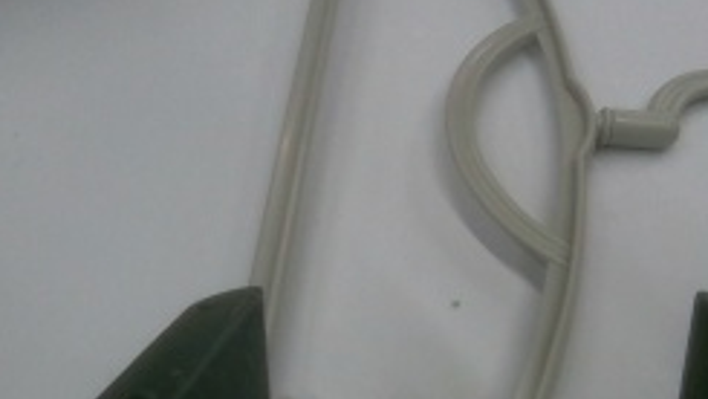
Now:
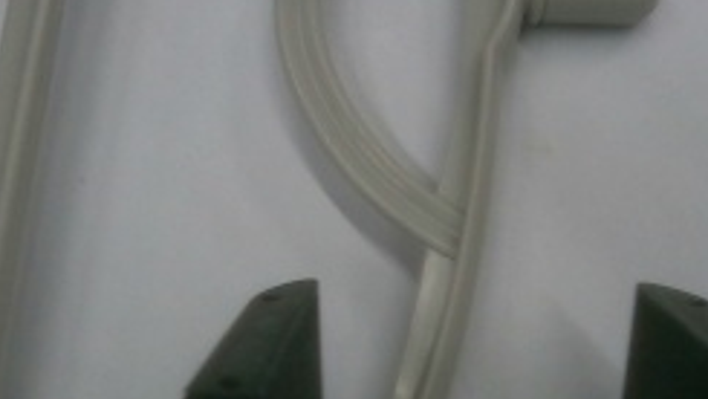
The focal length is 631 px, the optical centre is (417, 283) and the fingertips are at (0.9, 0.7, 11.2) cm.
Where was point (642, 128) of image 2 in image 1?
[674, 208]
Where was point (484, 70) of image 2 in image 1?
[577, 166]
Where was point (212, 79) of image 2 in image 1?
[399, 167]
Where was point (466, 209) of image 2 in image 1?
[573, 241]
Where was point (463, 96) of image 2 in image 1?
[563, 183]
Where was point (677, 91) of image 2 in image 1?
[694, 187]
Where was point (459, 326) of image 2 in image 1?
[569, 322]
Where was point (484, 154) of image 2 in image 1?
[580, 213]
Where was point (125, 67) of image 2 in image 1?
[342, 159]
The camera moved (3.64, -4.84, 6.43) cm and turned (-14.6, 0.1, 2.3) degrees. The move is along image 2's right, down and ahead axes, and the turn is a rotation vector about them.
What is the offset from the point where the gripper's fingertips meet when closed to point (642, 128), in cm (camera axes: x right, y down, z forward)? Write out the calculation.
Match in image 1: (674, 208)
Lens distortion: small
Without the rotation = (674, 208) rotated by (14.6, -0.1, -2.3) degrees = (683, 25)
Parallax in y = 25 - 128 = -103 px
Pixels from centre = 25 - 283 = -258 px
Depth = (focal length * move down - pixels from centre * move ahead) / parallax = (631 * (-4.84) - (-258) * 6.43) / (-103) = (-3054.04 - (-1658.94)) / (-103) = -1395.1 / (-103) = 13.5 cm
Right of the camera = (x - centre x) * depth / focal length = (642 - 417) * 13.5 / 631 = 4.8 cm
Down from the camera = (y - centre y) * depth / focal length = (128 - 283) * 13.5 / 631 = -3.3 cm
From the fingertips = (right, down, depth) - fingertips = (4.8, -3.3, 13.5) - (0.9, 0.7, 11.2) = (3.9, -4.0, 2.3) cm
Would the fingertips close on that exact spot? no
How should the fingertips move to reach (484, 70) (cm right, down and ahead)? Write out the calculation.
Match in image 1: (577, 166)
Lens distortion: small
Without the rotation = (577, 166) rotated by (14.6, -0.1, -2.3) degrees = (581, -20)
Parallax in x = 581 - 484 = 97 px
Pixels from centre = 581 - 417 = 164 px
Depth = (focal length * move right - pixels from centre * move ahead) / parallax = (631 * 3.64 - 164 * 6.43) / 97 = (2296.84 - 1054.52) / 97 = 1242.32 / 97 = 12.8 cm
Right of the camera = (x - centre x) * depth / focal length = (484 - 417) * 12.8 / 631 = 1.4 cm
Down from the camera = (y - centre y) * depth / focal length = (70 - 283) * 12.8 / 631 = -4.3 cm
From the fingertips = (right, down, depth) - fingertips = (1.4, -4.3, 12.8) - (0.9, 0.7, 11.2) = (0.5, -5.0, 1.6) cm
Would the fingertips close on that exact spot? no
